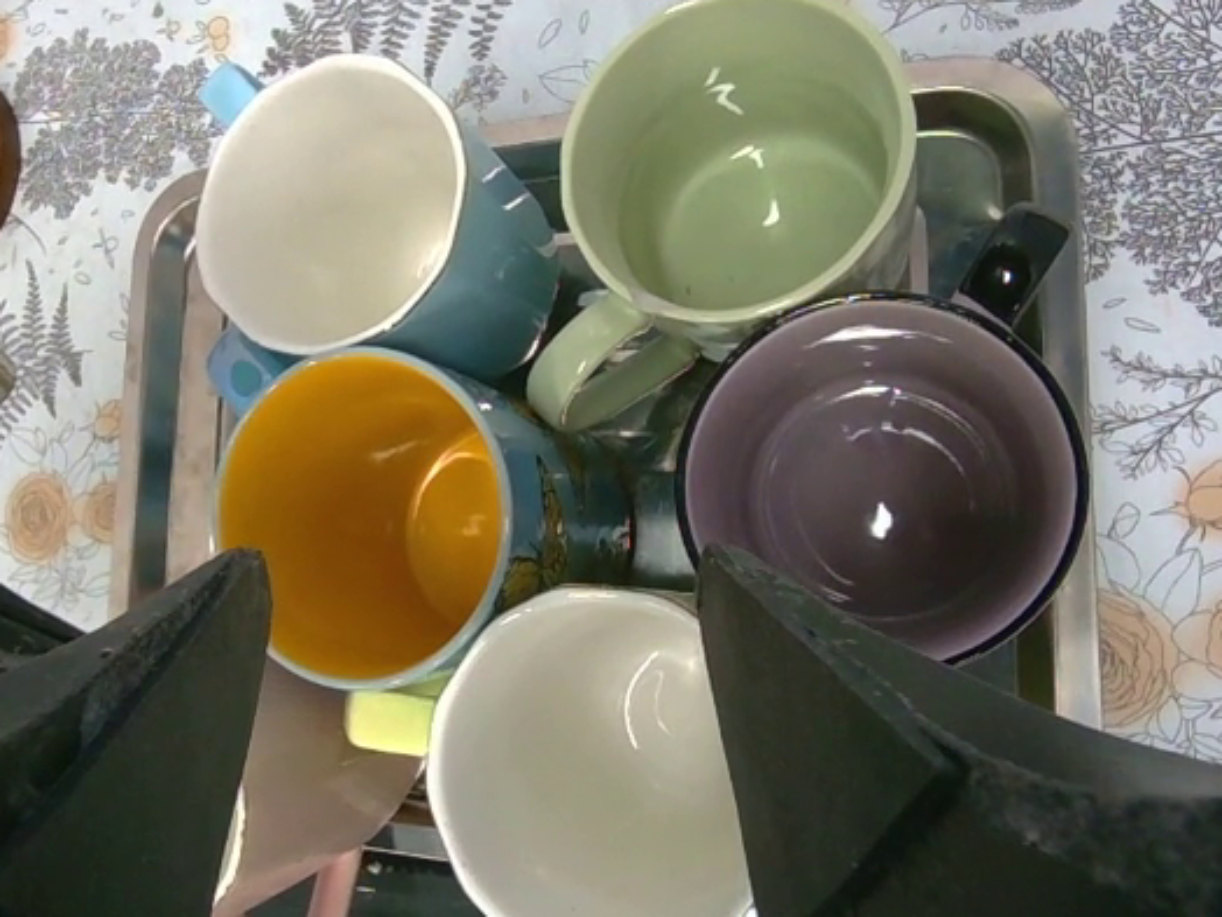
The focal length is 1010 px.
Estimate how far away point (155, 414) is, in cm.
41.7
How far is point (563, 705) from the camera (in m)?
0.246
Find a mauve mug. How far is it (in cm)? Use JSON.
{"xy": [880, 458], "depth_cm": 30.2}
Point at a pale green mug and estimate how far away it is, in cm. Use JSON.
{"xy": [742, 127], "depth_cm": 31.8}
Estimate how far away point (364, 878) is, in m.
0.363
